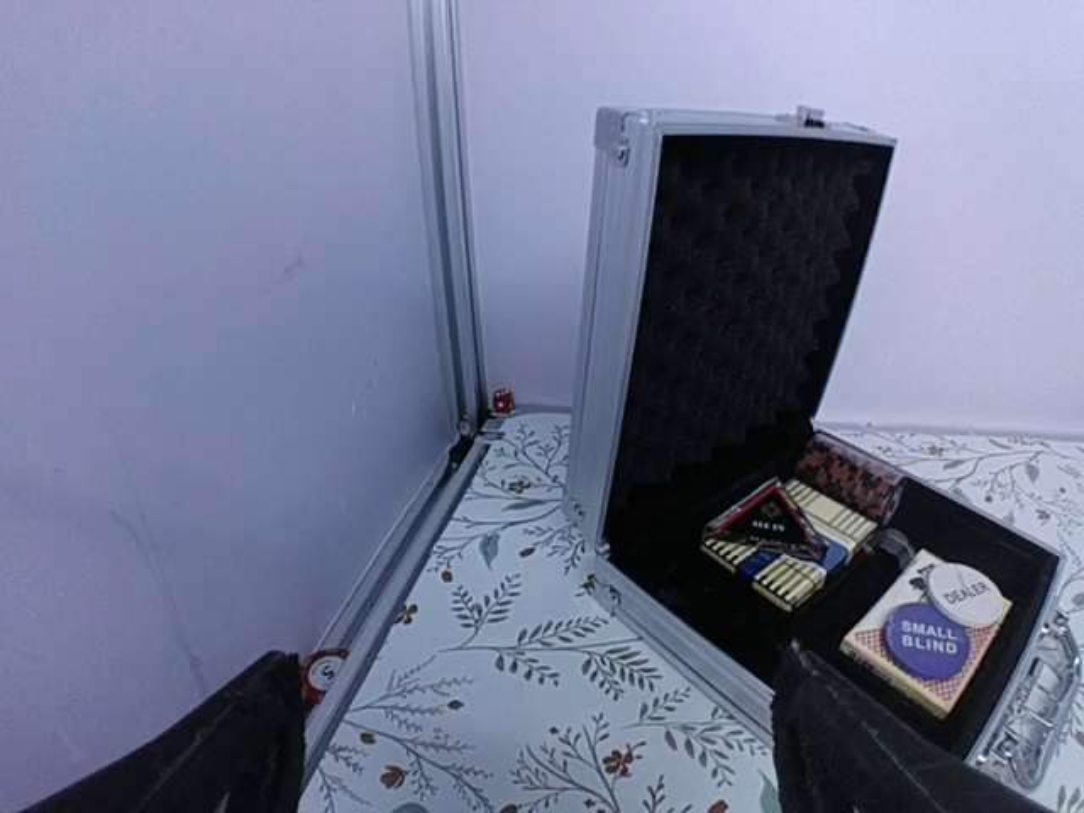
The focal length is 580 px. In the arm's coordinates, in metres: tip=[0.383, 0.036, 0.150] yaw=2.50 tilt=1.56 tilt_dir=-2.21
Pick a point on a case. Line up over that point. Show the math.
Case: pixel (746, 341)
Spot straight below the gripper: below the image
Offset right in the image ≈ 0.105 m
Offset up in the image ≈ 0.203 m
Image right, in the arm's axes = (cos(yaw), sin(yaw)) = (cos(2.50), sin(2.50)) = (-0.801, 0.598)
Image up, in the arm's axes = (-sin(yaw), cos(yaw)) = (-0.598, -0.801)
Move = offset right * image right + offset up * image up = 0.105 * (-0.801, 0.598) + 0.203 * (-0.598, -0.801) = (-0.205, -0.100) m
Goal = tip + move = (0.383, 0.036) + (-0.205, -0.100) = (0.178, -0.064) m
Length of the move = sqrt((-0.205)^2 + (-0.100)^2) = 0.228 m
Lined up already (within 0.02 m)? 0.228 >= 0.02, so no
